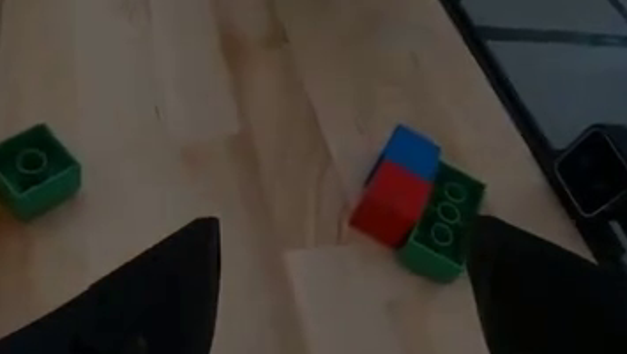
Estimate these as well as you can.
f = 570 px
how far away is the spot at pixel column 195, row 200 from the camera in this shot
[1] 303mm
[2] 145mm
[1]
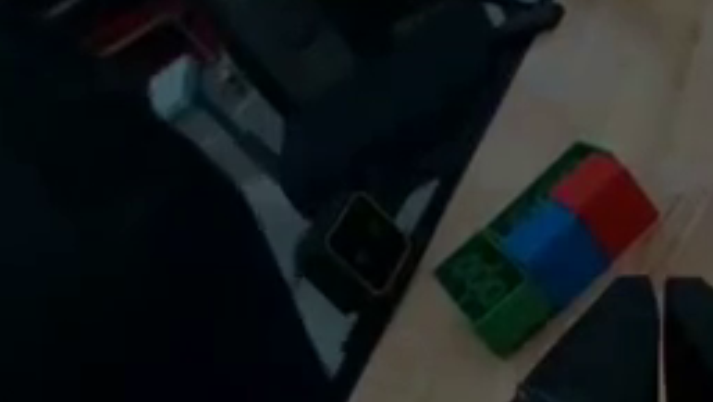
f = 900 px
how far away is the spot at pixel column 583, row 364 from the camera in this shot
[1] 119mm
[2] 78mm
[2]
